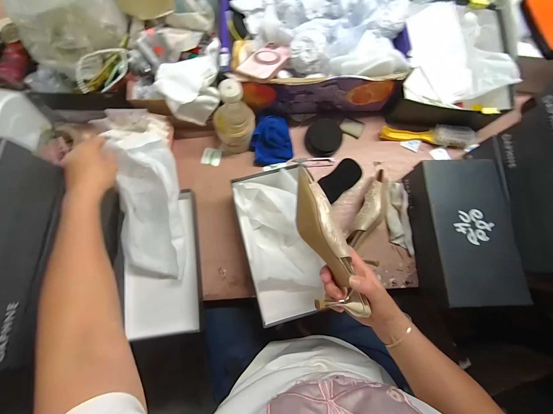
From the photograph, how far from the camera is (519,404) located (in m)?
0.716

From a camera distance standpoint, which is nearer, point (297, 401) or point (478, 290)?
point (297, 401)

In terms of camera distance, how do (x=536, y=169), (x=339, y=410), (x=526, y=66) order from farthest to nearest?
(x=526, y=66)
(x=536, y=169)
(x=339, y=410)

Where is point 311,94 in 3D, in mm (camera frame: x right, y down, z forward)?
(79, -252, 548)

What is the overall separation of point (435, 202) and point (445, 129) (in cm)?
23.2

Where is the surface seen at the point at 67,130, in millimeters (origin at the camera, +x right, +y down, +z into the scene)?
(-489, -179, 575)

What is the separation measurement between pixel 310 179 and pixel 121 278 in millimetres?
448

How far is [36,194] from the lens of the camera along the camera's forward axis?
35.9 centimetres

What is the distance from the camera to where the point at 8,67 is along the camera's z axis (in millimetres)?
615

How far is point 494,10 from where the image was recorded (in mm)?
615

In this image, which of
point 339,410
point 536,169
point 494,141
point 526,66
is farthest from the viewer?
point 526,66

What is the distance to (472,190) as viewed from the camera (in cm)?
51.0

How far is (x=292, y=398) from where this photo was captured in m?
0.291

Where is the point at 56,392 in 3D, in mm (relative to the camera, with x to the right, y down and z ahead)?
(-209, 176, 233)

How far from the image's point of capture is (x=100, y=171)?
37.5 centimetres

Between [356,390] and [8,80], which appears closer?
[356,390]

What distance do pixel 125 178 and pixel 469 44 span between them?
2.783 ft

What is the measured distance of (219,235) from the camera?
0.574 metres

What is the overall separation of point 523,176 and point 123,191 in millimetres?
779

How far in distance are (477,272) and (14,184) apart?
0.771 metres

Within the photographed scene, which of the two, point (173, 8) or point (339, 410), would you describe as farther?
point (173, 8)

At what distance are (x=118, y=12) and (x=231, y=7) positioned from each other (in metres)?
0.257

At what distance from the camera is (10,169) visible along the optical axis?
1.064ft
